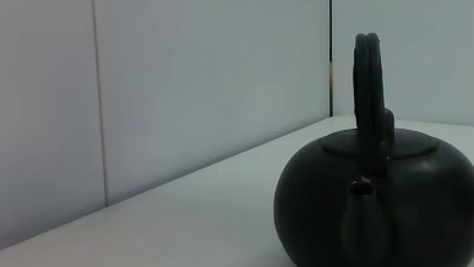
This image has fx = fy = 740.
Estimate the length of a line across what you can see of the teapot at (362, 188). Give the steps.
Real span ~ 11.8 cm
Opposite edges: (283, 247), (433, 137)
Span in pixels = sqrt((433 - 283)**2 + (247 - 137)**2) = 186 px
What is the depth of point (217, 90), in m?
0.773
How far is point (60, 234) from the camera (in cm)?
59.0
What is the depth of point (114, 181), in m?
0.665
